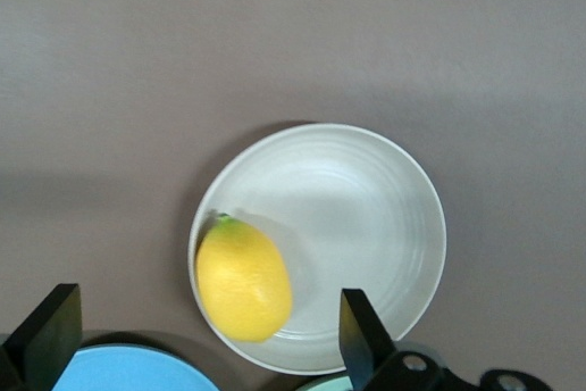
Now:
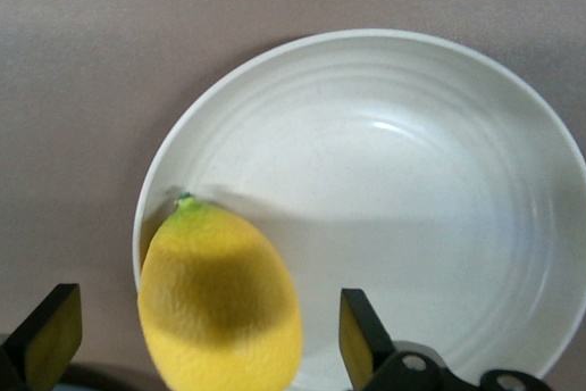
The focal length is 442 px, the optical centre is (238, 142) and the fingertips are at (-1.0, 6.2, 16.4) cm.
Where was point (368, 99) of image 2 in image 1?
[327, 159]
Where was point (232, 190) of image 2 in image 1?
[246, 211]
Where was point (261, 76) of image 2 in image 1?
[268, 147]
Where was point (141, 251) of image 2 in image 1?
[196, 247]
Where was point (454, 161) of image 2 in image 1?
[373, 196]
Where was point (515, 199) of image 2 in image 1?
[405, 217]
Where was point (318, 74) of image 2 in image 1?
[299, 145]
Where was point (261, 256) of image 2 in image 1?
[271, 249]
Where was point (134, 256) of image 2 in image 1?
[190, 249]
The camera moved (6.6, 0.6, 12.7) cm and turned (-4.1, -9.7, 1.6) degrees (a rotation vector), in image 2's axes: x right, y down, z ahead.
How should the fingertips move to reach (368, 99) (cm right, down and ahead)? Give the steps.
In image 1: (327, 159)
Lens distortion: small
Corrected for the turn = (327, 159) rotated by (4.1, 9.7, -1.6) degrees = (408, 124)
Parallax in x = 408 - 368 = 40 px
Pixels from centre = 408 - 238 = 170 px
Depth = (focal length * move right - pixels from centre * move ahead) / parallax = (442 * 6.6 - 170 * 12.7) / 40 = (2917.2 - 2159) / 40 = 758.2 / 40 = 19.0 cm
Right of the camera = (x - centre x) * depth / focal length = (368 - 238) * 19.0 / 442 = 5.6 cm
Down from the camera = (y - centre y) * depth / focal length = (99 - 142) * 19.0 / 442 = -1.8 cm
From the fingertips = (right, down, depth) - fingertips = (5.6, -1.8, 19.0) - (-1.0, 6.2, 16.4) = (6.6, -8.0, 2.6) cm
Between the fingers? no
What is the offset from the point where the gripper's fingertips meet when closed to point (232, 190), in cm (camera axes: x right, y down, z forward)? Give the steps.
In image 1: (246, 211)
Lens distortion: small
Corrected for the turn = (246, 211) rotated by (4.1, 9.7, -1.6) degrees = (323, 178)
Parallax in x = 323 - 232 = 91 px
Pixels from centre = 323 - 238 = 85 px
Depth = (focal length * move right - pixels from centre * move ahead) / parallax = (442 * 6.6 - 85 * 12.7) / 91 = (2917.2 - 1079.5) / 91 = 1837.7 / 91 = 20.2 cm
Right of the camera = (x - centre x) * depth / focal length = (232 - 238) * 20.2 / 442 = -0.3 cm
Down from the camera = (y - centre y) * depth / focal length = (190 - 142) * 20.2 / 442 = 2.2 cm
From the fingertips = (right, down, depth) - fingertips = (-0.3, 2.2, 20.2) - (-1.0, 6.2, 16.4) = (0.7, -4.0, 3.8) cm
Between the fingers? no
